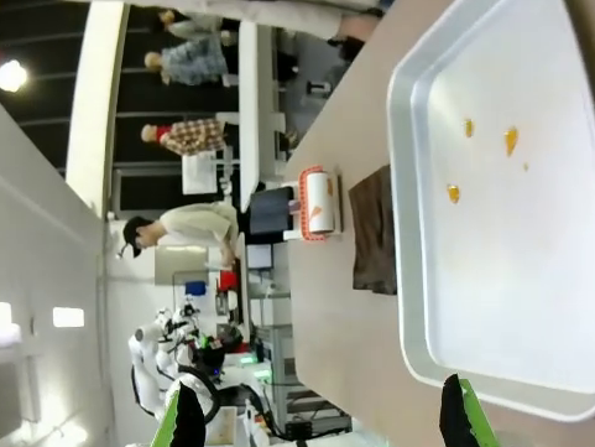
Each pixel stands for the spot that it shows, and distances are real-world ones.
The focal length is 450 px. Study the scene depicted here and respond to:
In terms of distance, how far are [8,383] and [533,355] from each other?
10.724ft

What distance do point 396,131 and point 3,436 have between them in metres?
3.065

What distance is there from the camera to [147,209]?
5856 mm

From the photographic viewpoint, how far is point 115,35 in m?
5.593

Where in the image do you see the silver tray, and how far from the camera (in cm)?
[501, 264], 36.2 cm

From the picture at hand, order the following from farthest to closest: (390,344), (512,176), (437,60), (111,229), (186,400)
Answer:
(111,229) > (390,344) > (437,60) > (512,176) > (186,400)

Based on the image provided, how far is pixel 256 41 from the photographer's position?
211.1 centimetres

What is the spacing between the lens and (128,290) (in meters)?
5.473

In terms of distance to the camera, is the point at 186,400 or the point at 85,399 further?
the point at 85,399

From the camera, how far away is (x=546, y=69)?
0.298m

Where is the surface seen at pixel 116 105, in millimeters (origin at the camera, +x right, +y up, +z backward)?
(-2471, 1644, -5746)

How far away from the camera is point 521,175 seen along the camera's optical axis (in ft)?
1.102

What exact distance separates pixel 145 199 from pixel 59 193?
175.9 centimetres

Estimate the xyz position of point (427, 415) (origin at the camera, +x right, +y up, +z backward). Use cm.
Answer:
(15.3, -22.3, -48.2)

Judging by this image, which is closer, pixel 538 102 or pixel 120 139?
pixel 538 102

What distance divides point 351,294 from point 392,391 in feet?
0.670

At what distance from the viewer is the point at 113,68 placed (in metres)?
5.570

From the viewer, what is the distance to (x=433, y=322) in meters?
0.472
